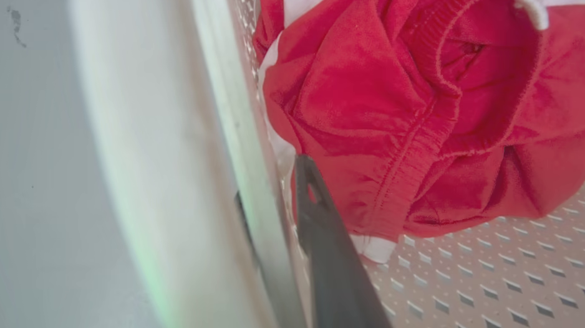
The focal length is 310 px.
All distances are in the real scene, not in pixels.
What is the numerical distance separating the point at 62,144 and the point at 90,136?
0.098ft

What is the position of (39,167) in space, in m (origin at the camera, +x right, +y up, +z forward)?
(-0.261, -0.003, 0.307)

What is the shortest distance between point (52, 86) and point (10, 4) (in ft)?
0.30

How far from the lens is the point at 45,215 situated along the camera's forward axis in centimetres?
31.2

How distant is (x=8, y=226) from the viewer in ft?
1.02

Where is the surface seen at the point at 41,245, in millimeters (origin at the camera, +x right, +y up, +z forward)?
(-259, -85, 310)

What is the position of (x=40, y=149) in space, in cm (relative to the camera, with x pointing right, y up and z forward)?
(-25.9, 1.4, 30.5)

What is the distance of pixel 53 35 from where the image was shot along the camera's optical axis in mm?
292

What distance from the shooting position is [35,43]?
291 millimetres

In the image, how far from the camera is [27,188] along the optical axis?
0.31 metres

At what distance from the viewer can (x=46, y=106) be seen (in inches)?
11.84

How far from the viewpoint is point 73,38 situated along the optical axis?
295 millimetres

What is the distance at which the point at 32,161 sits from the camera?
306 millimetres

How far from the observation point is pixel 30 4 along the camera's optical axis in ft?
0.93

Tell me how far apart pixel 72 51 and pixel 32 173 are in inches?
5.25
